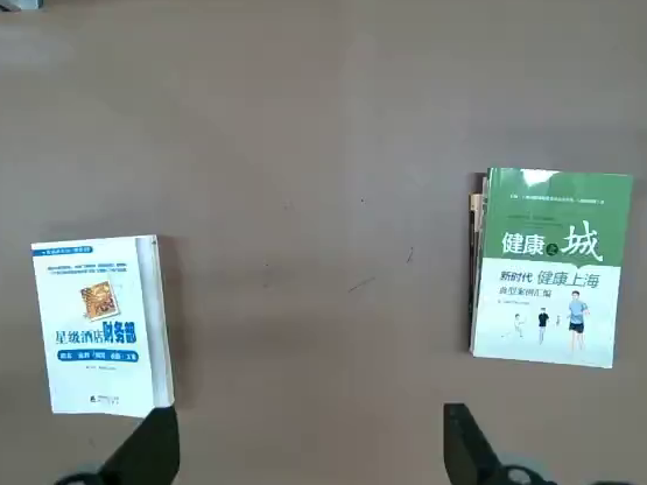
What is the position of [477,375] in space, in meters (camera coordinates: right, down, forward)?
(0.210, 0.182, 0.604)

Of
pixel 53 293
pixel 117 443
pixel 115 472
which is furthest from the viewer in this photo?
pixel 117 443

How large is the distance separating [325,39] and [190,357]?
18.50 inches

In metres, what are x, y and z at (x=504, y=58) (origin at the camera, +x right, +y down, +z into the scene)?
(0.235, -0.238, 0.578)

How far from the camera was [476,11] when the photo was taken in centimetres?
57.7

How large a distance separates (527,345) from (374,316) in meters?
0.198

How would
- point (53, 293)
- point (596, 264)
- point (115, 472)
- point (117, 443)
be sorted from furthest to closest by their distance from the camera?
1. point (117, 443)
2. point (53, 293)
3. point (596, 264)
4. point (115, 472)

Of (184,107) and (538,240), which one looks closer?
(538,240)

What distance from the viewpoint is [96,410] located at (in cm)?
60.5

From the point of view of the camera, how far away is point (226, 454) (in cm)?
64.0

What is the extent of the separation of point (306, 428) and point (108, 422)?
0.284 metres

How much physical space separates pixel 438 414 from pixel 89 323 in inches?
19.13

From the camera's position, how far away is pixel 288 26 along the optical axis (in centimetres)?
59.8

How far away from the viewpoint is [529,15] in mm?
572

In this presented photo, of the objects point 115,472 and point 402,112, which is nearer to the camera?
point 115,472

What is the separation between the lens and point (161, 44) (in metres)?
0.613

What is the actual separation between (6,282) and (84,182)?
0.184m

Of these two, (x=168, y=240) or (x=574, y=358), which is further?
(x=168, y=240)

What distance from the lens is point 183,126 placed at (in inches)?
24.28

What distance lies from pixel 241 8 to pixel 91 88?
231 millimetres

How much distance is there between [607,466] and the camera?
59.7cm

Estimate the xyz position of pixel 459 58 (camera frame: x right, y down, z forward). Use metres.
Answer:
(0.178, -0.239, 0.582)

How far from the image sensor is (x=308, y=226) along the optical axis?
24.07 inches
